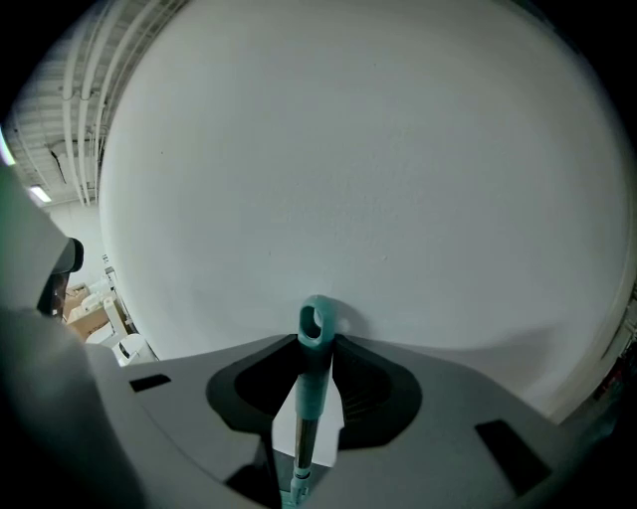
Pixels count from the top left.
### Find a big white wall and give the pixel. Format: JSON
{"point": [348, 149]}

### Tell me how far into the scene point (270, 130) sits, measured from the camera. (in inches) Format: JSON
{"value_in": 2.9}

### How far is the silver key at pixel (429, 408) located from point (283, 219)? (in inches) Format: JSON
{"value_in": null}

